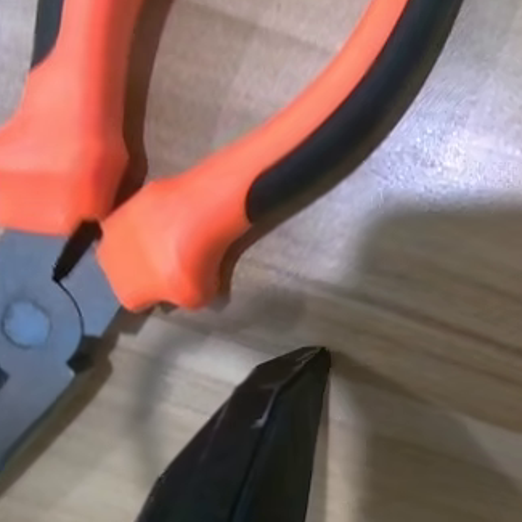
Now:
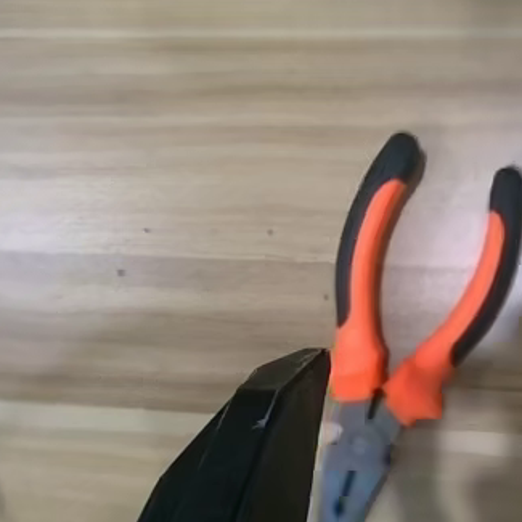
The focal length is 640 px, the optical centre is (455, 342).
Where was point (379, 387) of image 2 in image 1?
[93, 220]
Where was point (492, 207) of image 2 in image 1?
out of view
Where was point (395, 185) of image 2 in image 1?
out of view
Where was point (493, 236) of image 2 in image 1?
out of view
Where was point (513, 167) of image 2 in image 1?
out of view
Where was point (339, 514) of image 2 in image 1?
out of view
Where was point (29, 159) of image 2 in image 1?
out of view
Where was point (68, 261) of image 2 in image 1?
out of view
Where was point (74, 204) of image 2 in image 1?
out of view
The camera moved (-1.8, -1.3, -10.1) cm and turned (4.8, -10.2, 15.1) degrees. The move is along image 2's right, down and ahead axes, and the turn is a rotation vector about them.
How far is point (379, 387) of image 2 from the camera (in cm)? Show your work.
Match in image 1: (93, 220)
Lens distortion: small
Corrected for the turn = (93, 220) rotated by (-4.8, 10.2, -15.1) degrees = (221, 357)
Parallax in x = 221 − 379 = -158 px
Pixels from centre = 221 − 455 = -234 px
Depth = (focal length × move right − pixels from centre × move ahead) / parallax = (640 × (-1.8) − (-234) × (-10.1)) / (-158) = (-1152 − 2363.4) / (-158) = -3515.4 / (-158) = 22.2 cm
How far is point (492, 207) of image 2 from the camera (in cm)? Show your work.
Match in image 1: out of view, so can't triangulate
Depth ≈ 21.6 cm
